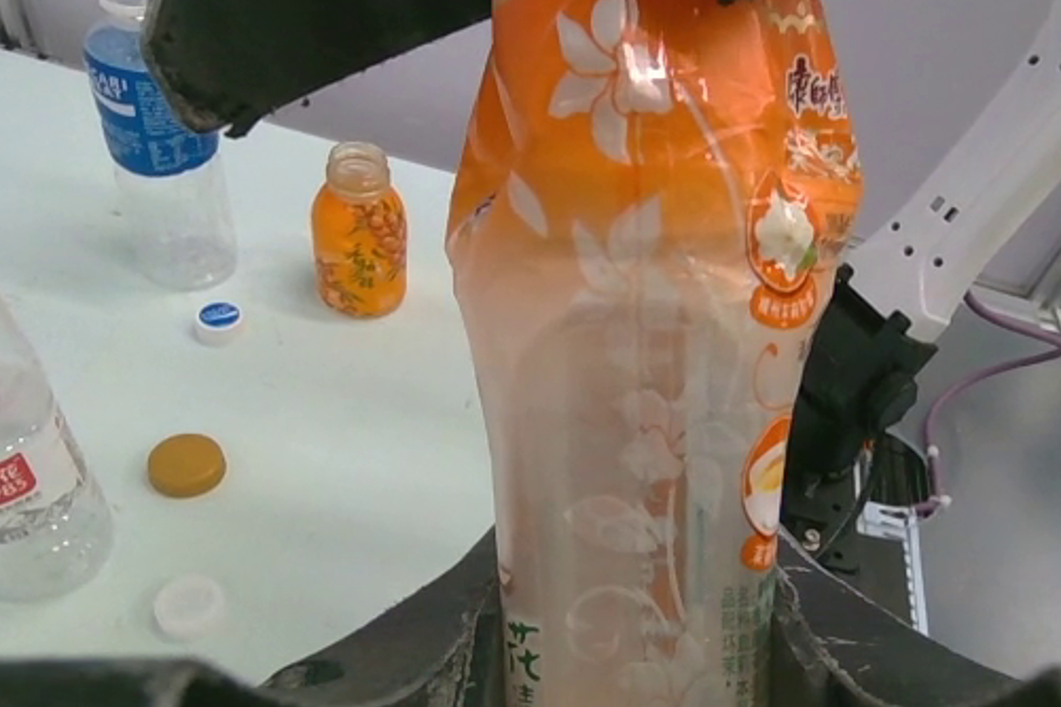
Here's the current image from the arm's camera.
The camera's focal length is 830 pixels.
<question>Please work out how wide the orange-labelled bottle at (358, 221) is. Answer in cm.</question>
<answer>I'd say 6.1 cm.</answer>
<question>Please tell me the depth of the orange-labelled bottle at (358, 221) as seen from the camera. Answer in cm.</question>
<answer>The orange-labelled bottle at (358, 221) sits about 54.3 cm away.</answer>
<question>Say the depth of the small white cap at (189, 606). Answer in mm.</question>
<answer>Roughly 422 mm.</answer>
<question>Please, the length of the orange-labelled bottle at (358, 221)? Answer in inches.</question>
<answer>Probably 4.7 in.</answer>
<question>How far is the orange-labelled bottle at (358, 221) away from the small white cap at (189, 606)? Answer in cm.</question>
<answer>Around 26.2 cm.</answer>
